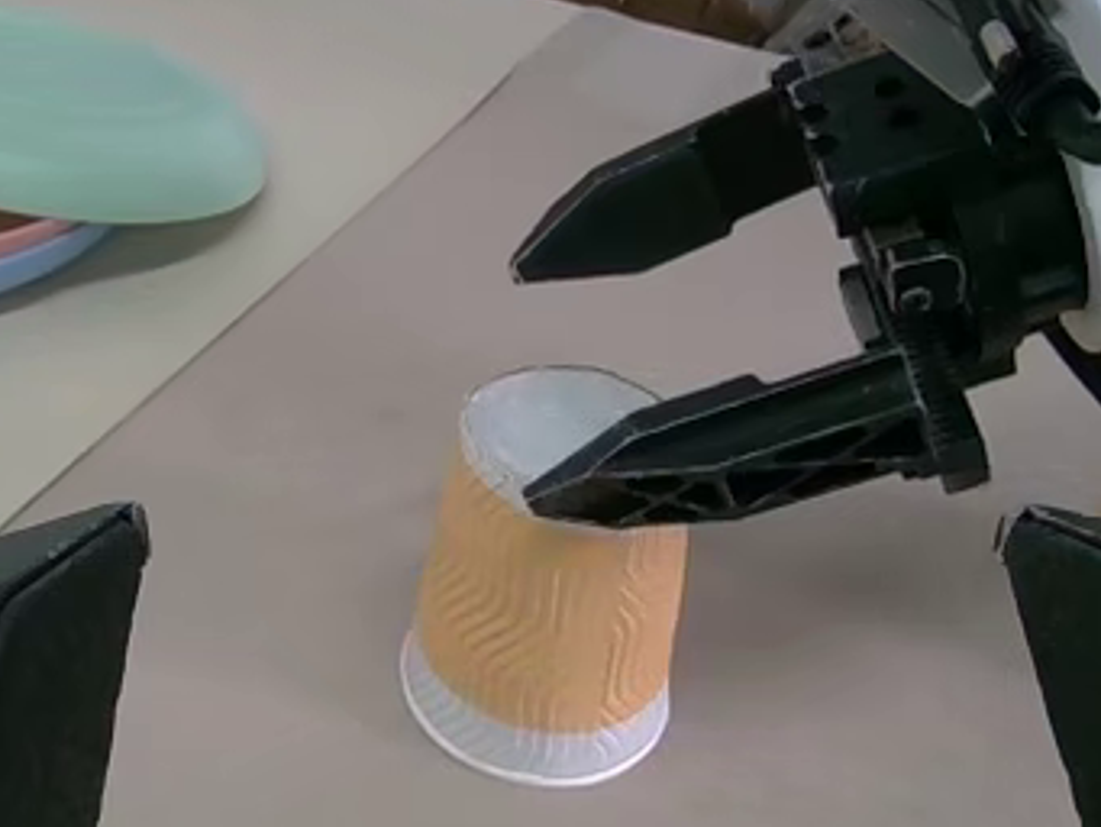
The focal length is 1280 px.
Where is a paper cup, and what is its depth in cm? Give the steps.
Location: (544, 628)
Endpoints: (523, 779), (572, 368)
Apparent size = sqrt((572 - 523)**2 + (779 - 368)**2) = 414 px
Actual size ~ 10.3 cm
Distance from the camera = focal length * actual size / apparent size = 1280 * 10.3 / 414 = 31.8 cm
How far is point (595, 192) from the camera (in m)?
0.288
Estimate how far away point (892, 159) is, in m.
0.235
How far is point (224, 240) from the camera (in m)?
0.512
